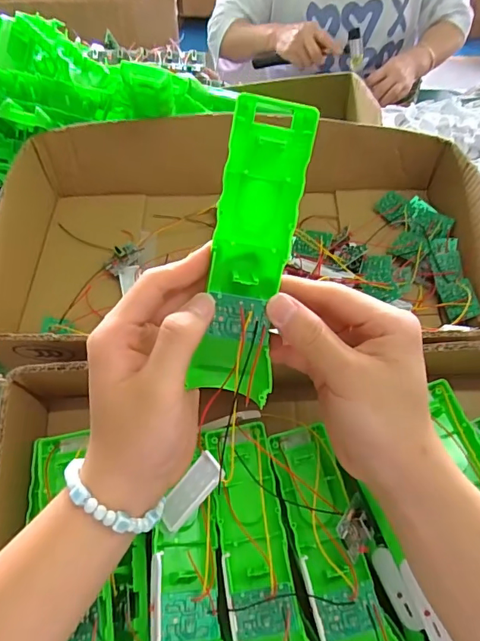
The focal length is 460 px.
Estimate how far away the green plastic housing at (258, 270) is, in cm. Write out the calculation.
Opposite edges: (279, 99), (227, 390)
True size ≈ 16.1 cm
Size in the image = √((279 - 227)² + (390 - 99)²) = 296 px
Distance = focal length · true size / size in the image = 460 · 16.1 / 296 = 25.0 cm
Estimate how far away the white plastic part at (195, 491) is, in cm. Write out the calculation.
Opposite edges: (216, 461), (164, 525)
True size ≈ 5.3 cm
Size in the image = √((216 - 164)² + (525 - 461)²) = 82 px
Distance = focal length · true size / size in the image = 460 · 5.3 / 82 = 29.7 cm
